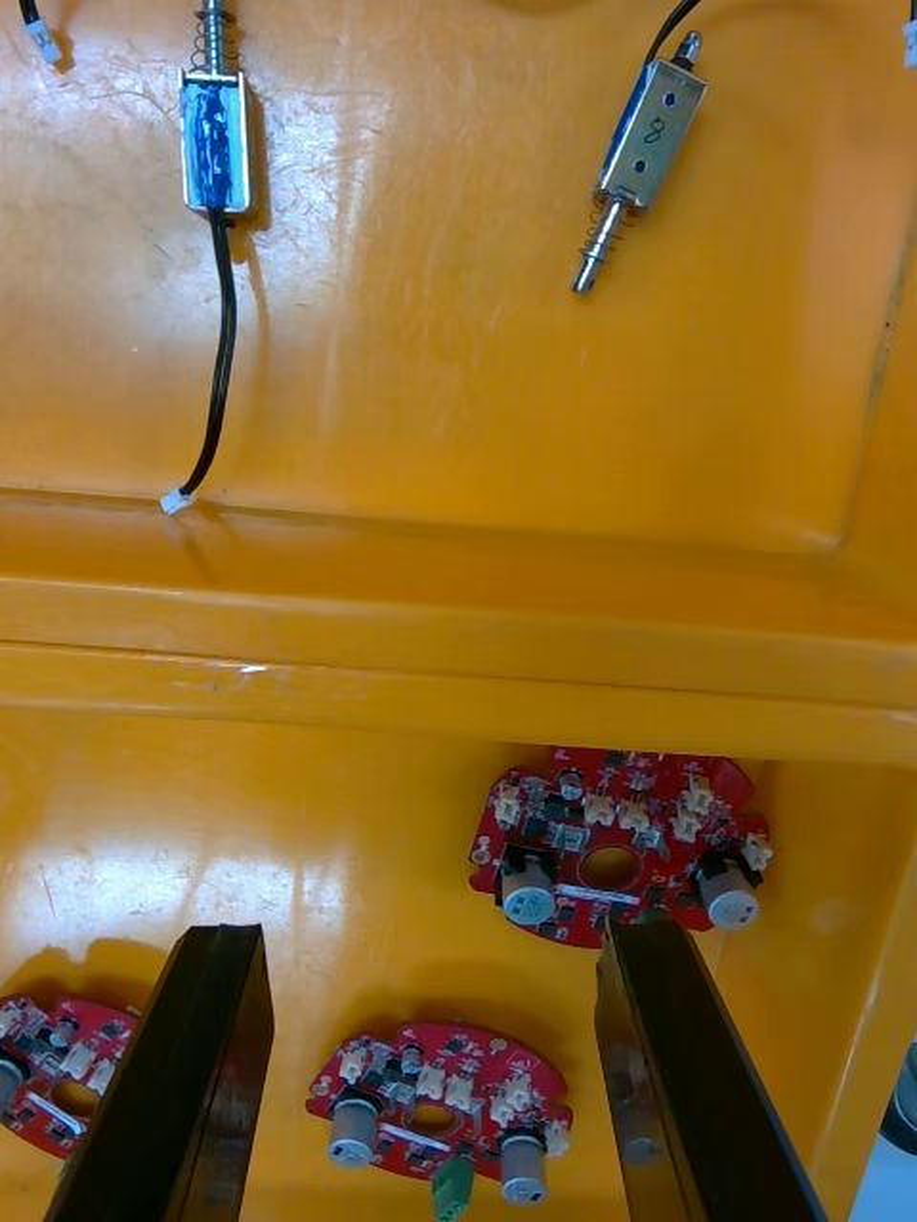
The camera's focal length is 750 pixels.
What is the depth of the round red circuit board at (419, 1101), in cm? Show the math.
Real span ≈ 8.9 cm
Endpoints: (308, 1101), (556, 1101)
Apparent span = 556 - 308 = 248 px
Depth = focal length × real span / apparent span = 750 × 8.9 / 248 = 26.9 cm
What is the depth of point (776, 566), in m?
0.21
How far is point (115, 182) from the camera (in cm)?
19.0
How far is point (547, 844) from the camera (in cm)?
23.8
